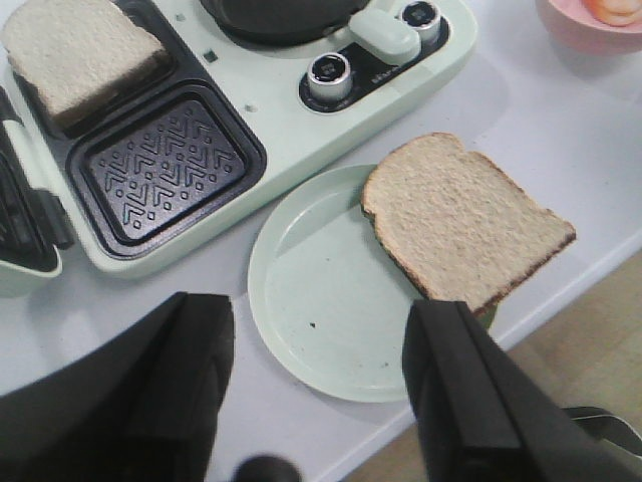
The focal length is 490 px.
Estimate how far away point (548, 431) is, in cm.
7.3
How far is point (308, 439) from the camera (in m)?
0.341
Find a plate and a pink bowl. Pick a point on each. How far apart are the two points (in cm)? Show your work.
Plate: pixel (331, 300), depth ~ 37.4 cm
Pink bowl: pixel (567, 19), depth ~ 39.2 cm
Gap across the image ~ 28.8 cm
Depth gap = 39.2 - 37.4 = 1.8 cm
Total distance = sqrt(gap across the image**2 + depth gap**2) = sqrt(28.8**2 + 1.8**2) = 28.9 cm
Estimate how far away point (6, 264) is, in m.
0.281
